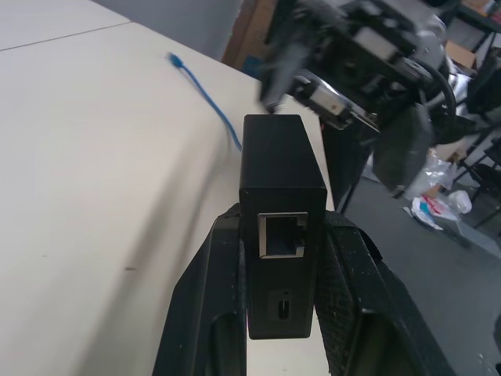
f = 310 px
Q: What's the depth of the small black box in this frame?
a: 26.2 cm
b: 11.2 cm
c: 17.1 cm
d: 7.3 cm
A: d
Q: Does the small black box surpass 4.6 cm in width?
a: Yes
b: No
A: b
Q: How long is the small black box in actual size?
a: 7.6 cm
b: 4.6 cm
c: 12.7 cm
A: a
